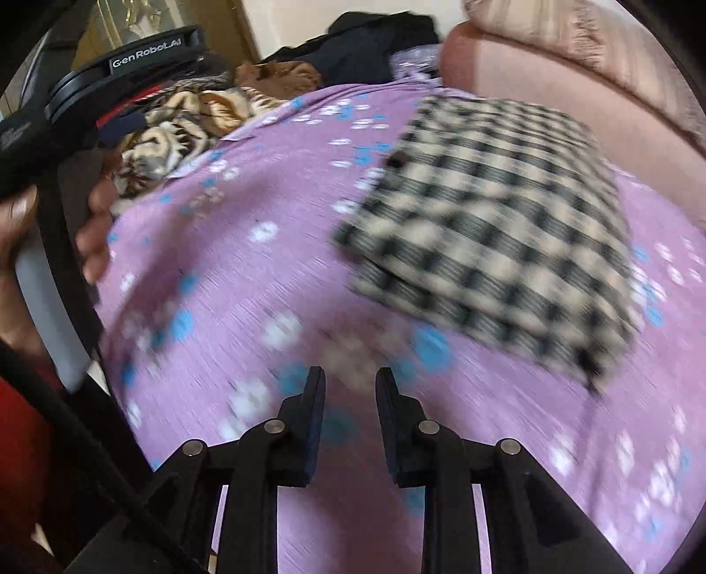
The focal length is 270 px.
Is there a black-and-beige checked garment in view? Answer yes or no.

Yes.

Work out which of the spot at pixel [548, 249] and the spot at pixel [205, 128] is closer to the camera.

spot at pixel [548, 249]

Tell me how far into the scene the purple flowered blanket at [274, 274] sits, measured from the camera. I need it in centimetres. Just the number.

20.4

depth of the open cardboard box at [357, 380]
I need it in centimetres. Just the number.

No open cardboard box in this image.

